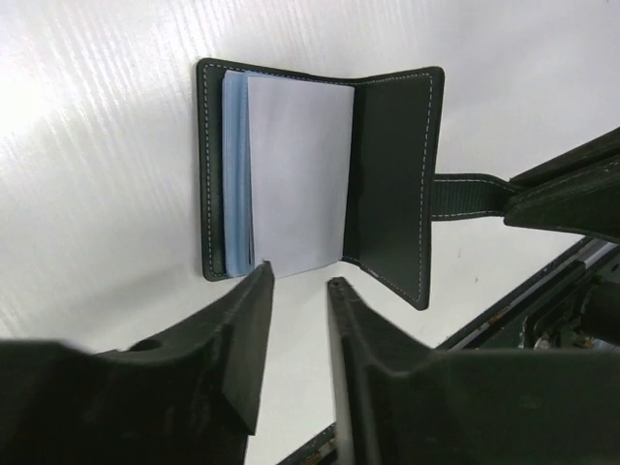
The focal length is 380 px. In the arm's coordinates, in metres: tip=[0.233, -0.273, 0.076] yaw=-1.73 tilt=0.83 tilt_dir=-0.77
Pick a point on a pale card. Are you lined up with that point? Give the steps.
Pale card: pixel (295, 174)
Going straight down, the gripper lands at: (251, 257)
Error right in the image ≈ 0.028 m
Error up in the image ≈ 0.039 m
Image right, in the arm's axes = (cos(yaw), sin(yaw)) = (cos(-1.73), sin(-1.73)) = (-0.159, -0.987)
Image up, in the arm's axes = (-sin(yaw), cos(yaw)) = (0.987, -0.159)
Move = error right × image right + error up × image up = 0.028 × (-0.159, -0.987) + 0.039 × (0.987, -0.159) = (0.034, -0.034) m
Goal = tip + move = (0.233, -0.273) + (0.034, -0.034) = (0.267, -0.307) m
Distance to move = √(0.034² + (-0.034)²) = 0.048 m
Lined up (within 0.02 m)? 0.048 ≥ 0.02, so no
